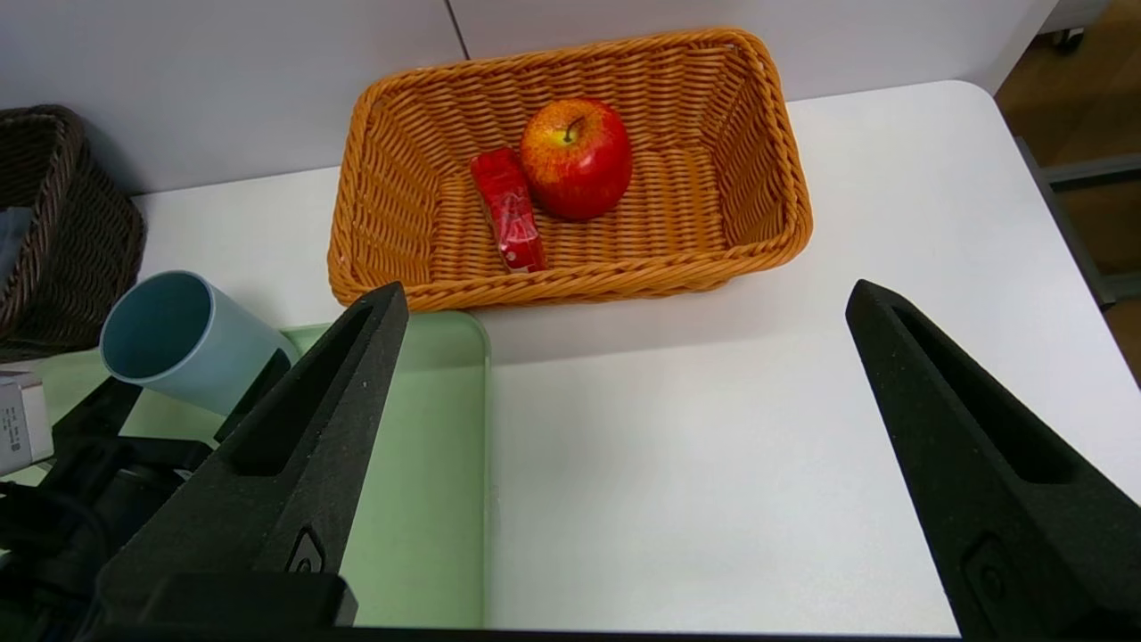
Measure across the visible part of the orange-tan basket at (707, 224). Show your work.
Actual size: about 29.5 cm
Edge pixels: (335, 211), (795, 146)
Size in the image = sqrt((795 - 335)^2 + (211 - 146)^2) = 465 px
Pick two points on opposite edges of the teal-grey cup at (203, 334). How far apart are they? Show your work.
Actual size: about 6.4 cm
Edge pixels: (163, 393), (229, 299)
Size in the image = sqrt((229 - 163)^2 + (393 - 299)^2) = 115 px
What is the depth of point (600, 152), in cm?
38.3
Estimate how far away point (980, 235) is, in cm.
42.6
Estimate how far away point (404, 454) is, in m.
0.40
